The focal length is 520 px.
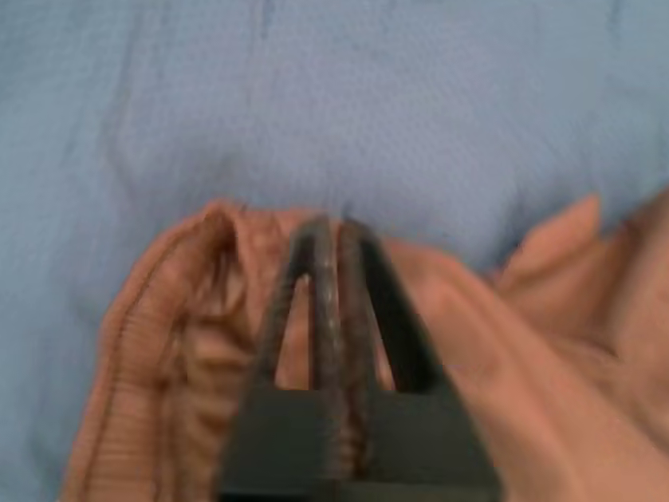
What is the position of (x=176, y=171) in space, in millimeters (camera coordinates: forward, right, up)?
(259, -81, 40)

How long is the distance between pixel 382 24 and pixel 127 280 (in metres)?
0.214

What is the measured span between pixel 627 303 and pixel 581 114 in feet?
0.438

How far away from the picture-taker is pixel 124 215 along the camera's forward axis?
24.7cm

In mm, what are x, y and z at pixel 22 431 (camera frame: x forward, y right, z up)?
(219, -139, -80)

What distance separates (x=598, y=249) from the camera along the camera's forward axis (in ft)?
1.155

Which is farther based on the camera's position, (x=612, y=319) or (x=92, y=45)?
(x=612, y=319)

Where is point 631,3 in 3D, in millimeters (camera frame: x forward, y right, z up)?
(407, 221, 186)

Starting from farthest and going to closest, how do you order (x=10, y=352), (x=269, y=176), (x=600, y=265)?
(x=600, y=265), (x=269, y=176), (x=10, y=352)

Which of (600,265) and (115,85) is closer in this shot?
(115,85)

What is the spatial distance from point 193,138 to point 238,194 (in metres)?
0.037

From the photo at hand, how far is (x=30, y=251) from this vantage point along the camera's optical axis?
0.228 m

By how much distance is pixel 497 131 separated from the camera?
0.343m

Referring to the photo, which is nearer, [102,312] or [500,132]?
[102,312]

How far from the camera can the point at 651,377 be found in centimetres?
32.0

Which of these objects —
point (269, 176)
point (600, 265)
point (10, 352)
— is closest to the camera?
point (10, 352)

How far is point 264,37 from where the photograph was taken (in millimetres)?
285

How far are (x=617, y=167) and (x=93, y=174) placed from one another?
34.5 centimetres

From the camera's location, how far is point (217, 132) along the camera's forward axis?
270mm

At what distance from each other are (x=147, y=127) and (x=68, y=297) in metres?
0.092

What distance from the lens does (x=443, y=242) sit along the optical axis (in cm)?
32.2

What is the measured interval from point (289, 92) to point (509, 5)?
17.4 cm

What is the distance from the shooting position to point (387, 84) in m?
0.314
